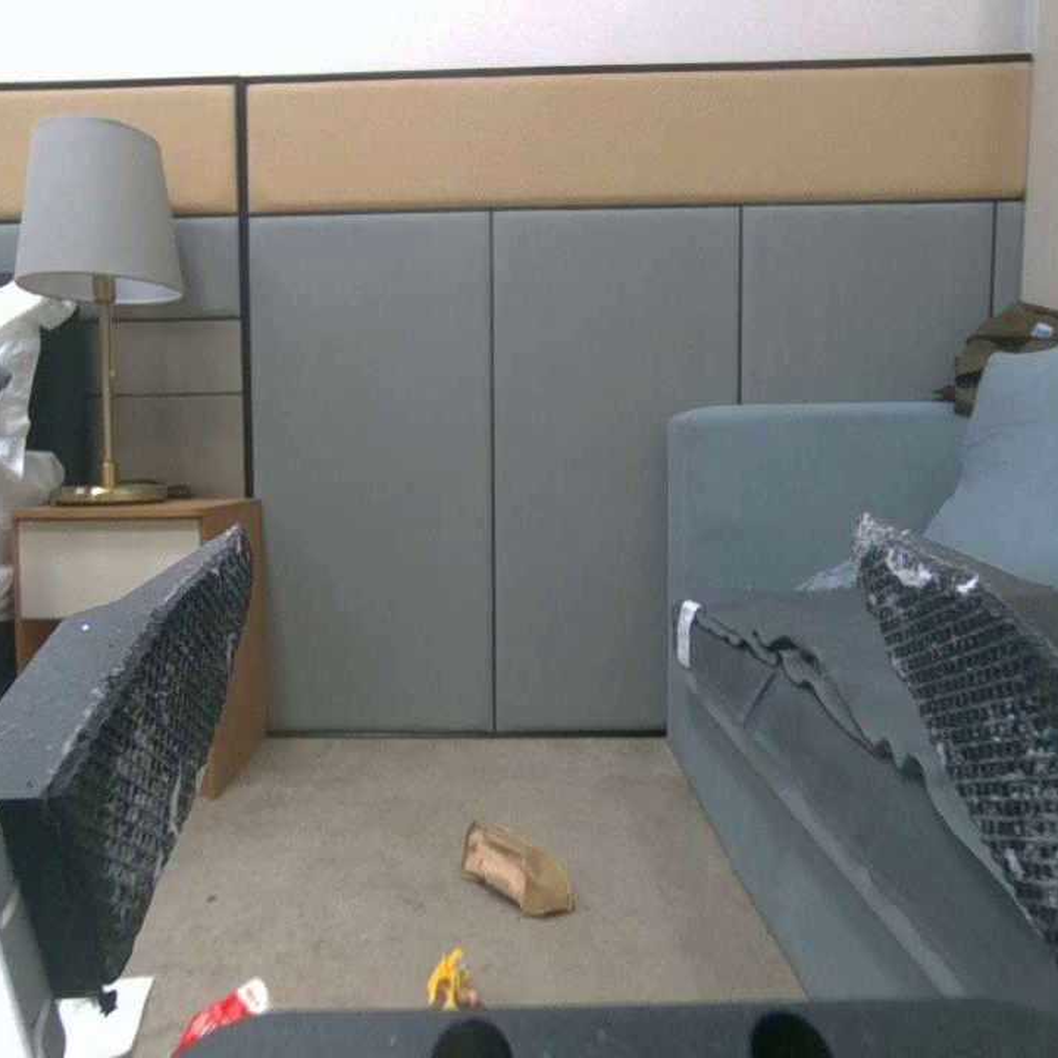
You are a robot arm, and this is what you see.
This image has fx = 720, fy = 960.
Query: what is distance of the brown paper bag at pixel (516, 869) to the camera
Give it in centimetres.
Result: 96.2 centimetres.
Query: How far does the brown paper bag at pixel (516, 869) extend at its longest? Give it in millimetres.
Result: 169 millimetres.
